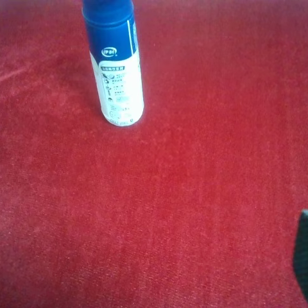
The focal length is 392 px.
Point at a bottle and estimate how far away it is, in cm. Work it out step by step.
Pixel: (115, 71)
Edges: (91, 64), (139, 58)
Apparent size = sqrt((139 - 91)^2 + (64 - 58)^2) = 48 px
Physical size ≈ 4.8 cm
Depth = focal length * physical size / apparent size = 392 * 4.8 / 48 = 39.2 cm
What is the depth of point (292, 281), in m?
0.367
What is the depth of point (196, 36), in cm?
55.1
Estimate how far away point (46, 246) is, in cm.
38.9
